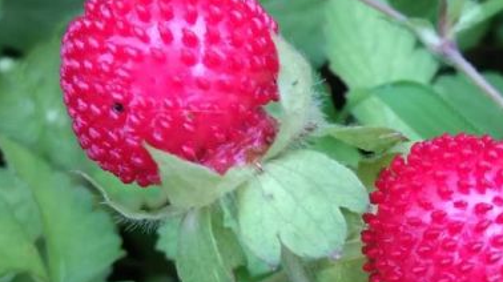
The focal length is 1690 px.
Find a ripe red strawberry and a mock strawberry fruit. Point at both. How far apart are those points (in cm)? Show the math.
Ripe red strawberry: pixel (470, 244), depth ≈ 9.9 cm
Mock strawberry fruit: pixel (170, 72), depth ≈ 9.7 cm
Difference across the image ≈ 2.0 cm
Depth difference = 9.9 − 9.7 = 0.2 cm
Total distance = √(difference across the image² + depth difference²) = √(2.0² + 0.2²) = 2.0 cm
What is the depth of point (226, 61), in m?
0.10
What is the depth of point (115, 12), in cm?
9.8
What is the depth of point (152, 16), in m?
0.10
